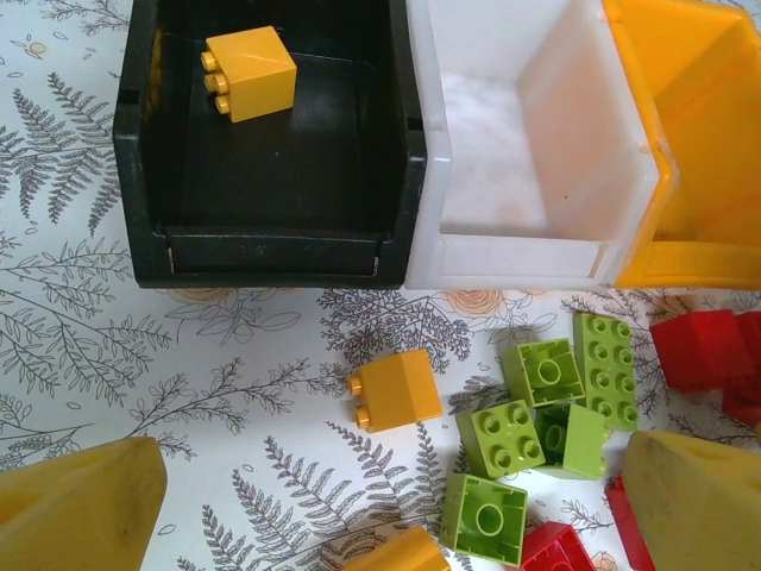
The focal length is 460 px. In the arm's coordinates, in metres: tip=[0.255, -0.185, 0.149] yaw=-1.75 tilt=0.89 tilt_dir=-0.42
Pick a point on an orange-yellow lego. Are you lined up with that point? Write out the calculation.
Orange-yellow lego: at (395, 386)
Going straight down, the gripper lands at: (313, 471)
Offset right in the image ≈ 0.032 m
Offset up in the image ≈ 0.035 m
Image right, in the arm's axes = (cos(yaw), sin(yaw)) = (cos(-1.75), sin(-1.75)) = (-0.178, -0.984)
Image up, in the arm's axes = (-sin(yaw), cos(yaw)) = (0.984, -0.178)
Move = offset right × image right + offset up × image up = 0.032 × (-0.178, -0.984) + 0.035 × (0.984, -0.178) = (0.029, -0.038) m
New position = tip + move = (0.255, -0.185) + (0.029, -0.038) = (0.284, -0.223) m
Length of the move = √(0.029² + (-0.038)²) = 0.048 m
Lined up (within 0.02 m)? 0.048 ≥ 0.02, so no
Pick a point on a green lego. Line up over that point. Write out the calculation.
Green lego: at (484, 512)
Going straight down, the gripper lands at: (313, 471)
Offset right in the image ≈ 0.077 m
Offset up in the image ≈ -0.019 m
Image right, in the arm's axes = (cos(yaw), sin(yaw)) = (cos(-1.75), sin(-1.75)) = (-0.178, -0.984)
Image up, in the arm's axes = (-sin(yaw), cos(yaw)) = (0.984, -0.178)
Move = offset right × image right + offset up × image up = 0.077 × (-0.178, -0.984) + (-0.019) × (0.984, -0.178) = (-0.032, -0.072) m
New position = tip + move = (0.255, -0.185) + (-0.032, -0.072) = (0.223, -0.257) m
Length of the move = √((-0.032)² + (-0.072)²) = 0.079 m
Lined up to begin with (within 0.02 m)? 0.079 ≥ 0.02, so no
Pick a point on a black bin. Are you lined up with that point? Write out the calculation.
Black bin: at (302, 195)
Going straight down, the gripper lands at: (313, 471)
Offset right in the image ≈ -0.014 m
Offset up in the image ≈ 0.144 m
Image right, in the arm's axes = (cos(yaw), sin(yaw)) = (cos(-1.75), sin(-1.75)) = (-0.178, -0.984)
Image up, in the arm's axes = (-sin(yaw), cos(yaw)) = (0.984, -0.178)
Move = offset right × image right + offset up × image up = -0.014 × (-0.178, -0.984) + 0.144 × (0.984, -0.178) = (0.144, -0.012) m
New position = tip + move = (0.255, -0.185) + (0.144, -0.012) = (0.399, -0.197) m
Length of the move = √(0.144² + (-0.012)²) = 0.144 m
Lined up (within 0.02 m)? 0.144 ≥ 0.02, so no
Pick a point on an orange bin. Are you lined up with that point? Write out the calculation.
Orange bin: at (691, 52)
Going straight down, the gripper lands at: (313, 471)
Offset right in the image ≈ 0.242 m
Offset up in the image ≈ 0.267 m
Image right, in the arm's axes = (cos(yaw), sin(yaw)) = (cos(-1.75), sin(-1.75)) = (-0.178, -0.984)
Image up, in the arm's axes = (-sin(yaw), cos(yaw)) = (0.984, -0.178)
Move = offset right × image right + offset up × image up = 0.242 × (-0.178, -0.984) + 0.267 × (0.984, -0.178) = (0.220, -0.286) m
New position = tip + move = (0.255, -0.185) + (0.220, -0.286) = (0.475, -0.471) m
Length of the move = √(0.220² + (-0.286)²) = 0.361 m
Lined up (within 0.02 m)? 0.361 ≥ 0.02, so no
